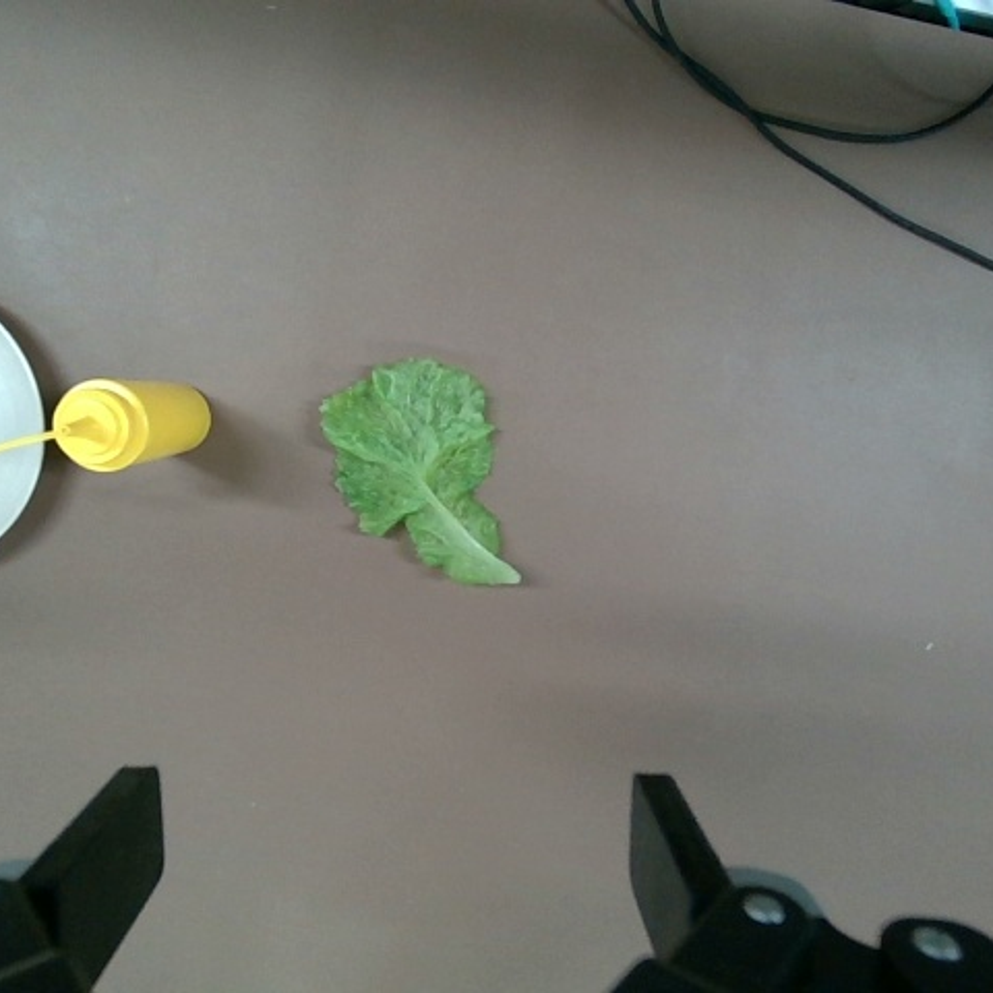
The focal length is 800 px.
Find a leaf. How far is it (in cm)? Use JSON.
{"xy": [406, 429], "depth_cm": 53.9}
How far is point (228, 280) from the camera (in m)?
0.54
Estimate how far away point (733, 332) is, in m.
0.56
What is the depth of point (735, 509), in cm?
57.2
